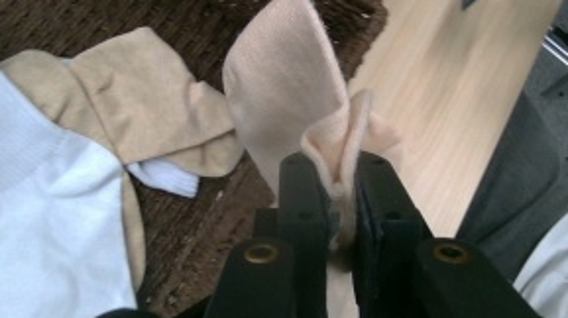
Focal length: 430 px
Q1. With x increasing rightward in the image, would sorting the list [the tan sock at (140, 101), the white sock at (22, 179)] by ascending x leave it unchanged?
A) no
B) yes
A1. A

Q2. Scanning the image column by column from left to right, which do you reach first, the white sock at (22, 179) or the tan sock at (140, 101)?
A) the white sock
B) the tan sock
A2. A

